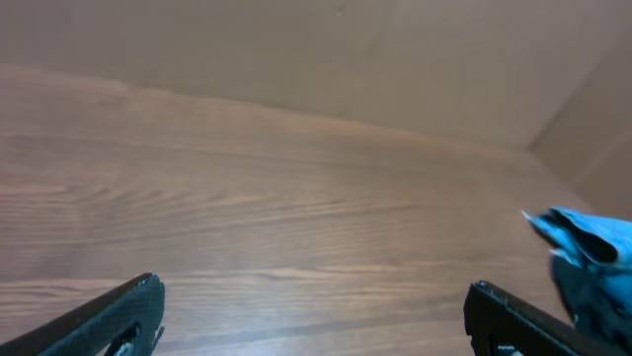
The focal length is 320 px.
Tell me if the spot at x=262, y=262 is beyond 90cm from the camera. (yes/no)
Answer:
no
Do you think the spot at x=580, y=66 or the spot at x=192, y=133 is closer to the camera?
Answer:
the spot at x=192, y=133
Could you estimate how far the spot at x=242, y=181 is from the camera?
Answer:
48.3cm
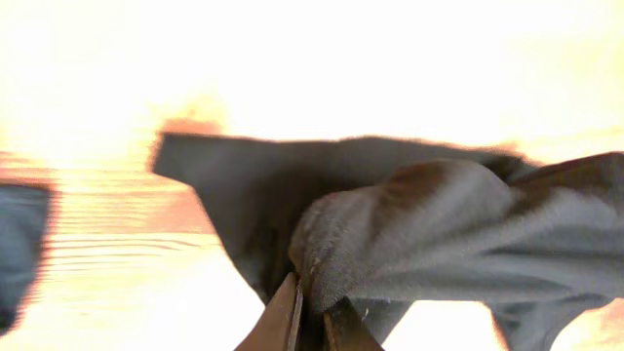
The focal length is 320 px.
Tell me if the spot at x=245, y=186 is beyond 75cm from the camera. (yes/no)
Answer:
no
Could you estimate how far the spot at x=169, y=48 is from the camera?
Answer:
27.8cm
